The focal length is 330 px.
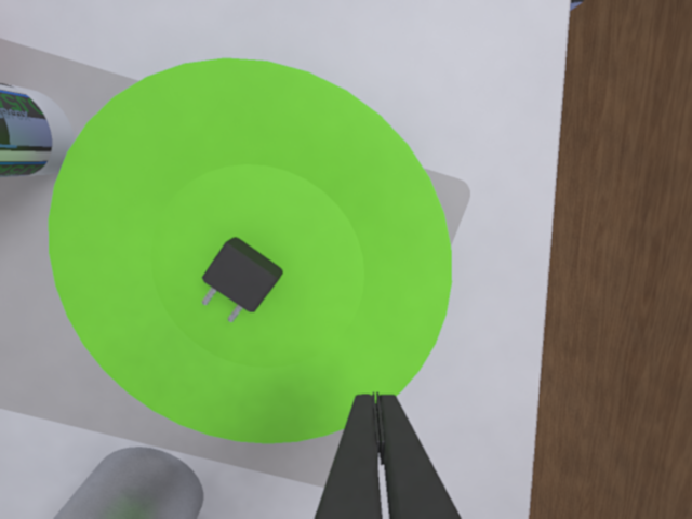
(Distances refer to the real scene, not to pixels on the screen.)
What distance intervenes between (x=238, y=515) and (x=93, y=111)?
0.317 metres

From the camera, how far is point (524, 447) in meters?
0.252

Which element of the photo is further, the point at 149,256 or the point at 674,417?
the point at 674,417

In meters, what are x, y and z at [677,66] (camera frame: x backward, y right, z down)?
(-0.449, 0.446, -0.260)

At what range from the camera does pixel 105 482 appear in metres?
0.233

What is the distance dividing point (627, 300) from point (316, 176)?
2.085ft

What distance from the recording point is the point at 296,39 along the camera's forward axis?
0.584 ft

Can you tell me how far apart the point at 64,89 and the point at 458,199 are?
23.3cm

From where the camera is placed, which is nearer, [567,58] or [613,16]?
[613,16]

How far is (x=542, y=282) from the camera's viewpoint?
0.702 ft

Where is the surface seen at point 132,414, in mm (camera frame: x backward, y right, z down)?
(-251, -161, 117)

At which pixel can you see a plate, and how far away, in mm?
(275, 196), 197 mm

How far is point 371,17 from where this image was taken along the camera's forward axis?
0.174 m

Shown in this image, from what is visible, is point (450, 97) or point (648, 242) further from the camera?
point (648, 242)

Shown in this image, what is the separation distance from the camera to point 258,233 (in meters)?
0.204

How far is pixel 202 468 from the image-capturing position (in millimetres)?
267

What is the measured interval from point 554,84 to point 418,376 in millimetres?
196

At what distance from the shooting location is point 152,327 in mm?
220

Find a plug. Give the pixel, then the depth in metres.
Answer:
(241, 276), 0.192 metres
